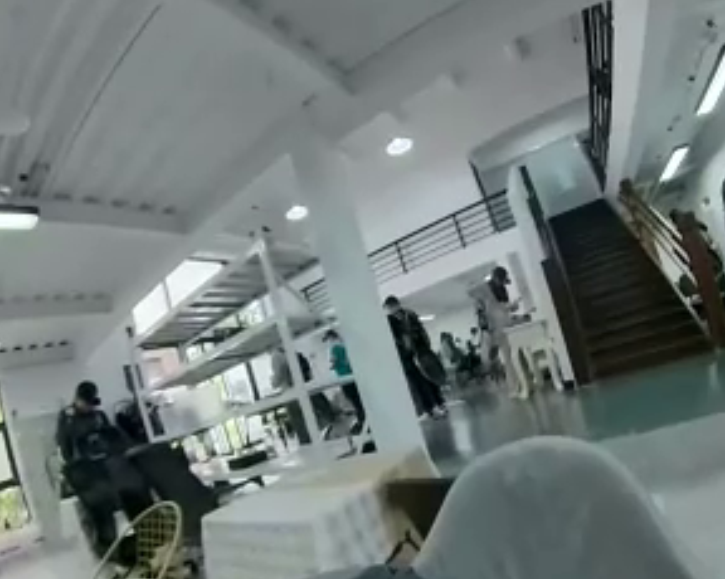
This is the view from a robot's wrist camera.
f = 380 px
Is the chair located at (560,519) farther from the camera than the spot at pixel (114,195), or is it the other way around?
spot at pixel (114,195)

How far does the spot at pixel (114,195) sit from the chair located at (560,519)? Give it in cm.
329.7

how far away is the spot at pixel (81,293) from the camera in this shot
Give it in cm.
387.7

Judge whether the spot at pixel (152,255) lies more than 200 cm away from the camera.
Yes

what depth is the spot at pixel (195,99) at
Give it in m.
2.180

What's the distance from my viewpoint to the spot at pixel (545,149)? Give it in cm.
750.7

